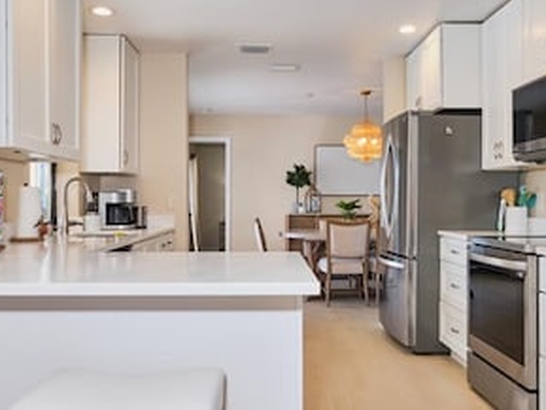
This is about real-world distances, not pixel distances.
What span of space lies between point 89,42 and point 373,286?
397cm

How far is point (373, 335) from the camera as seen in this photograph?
4756 mm

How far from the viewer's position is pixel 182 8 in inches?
147

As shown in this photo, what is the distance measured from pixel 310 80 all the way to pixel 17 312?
476 centimetres

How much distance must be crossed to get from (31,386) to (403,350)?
308cm

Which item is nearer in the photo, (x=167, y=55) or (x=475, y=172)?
(x=475, y=172)

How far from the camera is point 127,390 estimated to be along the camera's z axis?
4.43ft

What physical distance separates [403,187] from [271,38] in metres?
1.47

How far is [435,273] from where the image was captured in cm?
408

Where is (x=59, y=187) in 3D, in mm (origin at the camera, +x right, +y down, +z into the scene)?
(-1635, -135, 4677)

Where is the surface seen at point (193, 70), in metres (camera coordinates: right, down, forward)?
(-0.74, -1.26, 5.64)

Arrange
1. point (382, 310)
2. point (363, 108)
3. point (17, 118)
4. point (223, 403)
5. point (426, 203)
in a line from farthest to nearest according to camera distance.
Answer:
point (363, 108) → point (382, 310) → point (426, 203) → point (17, 118) → point (223, 403)

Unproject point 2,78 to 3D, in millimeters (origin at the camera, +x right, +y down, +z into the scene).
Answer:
(-1050, -494, 2355)

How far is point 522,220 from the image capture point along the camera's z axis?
3620 millimetres

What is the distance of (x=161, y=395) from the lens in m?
1.31

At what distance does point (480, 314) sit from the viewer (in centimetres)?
318

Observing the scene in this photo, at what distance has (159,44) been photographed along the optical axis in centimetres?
464

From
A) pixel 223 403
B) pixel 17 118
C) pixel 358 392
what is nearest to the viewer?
pixel 223 403

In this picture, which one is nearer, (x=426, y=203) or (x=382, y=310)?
(x=426, y=203)

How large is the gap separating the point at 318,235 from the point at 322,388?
10.2 ft

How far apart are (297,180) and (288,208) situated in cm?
46

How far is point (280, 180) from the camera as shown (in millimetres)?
8765

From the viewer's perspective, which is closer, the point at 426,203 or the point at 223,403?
the point at 223,403
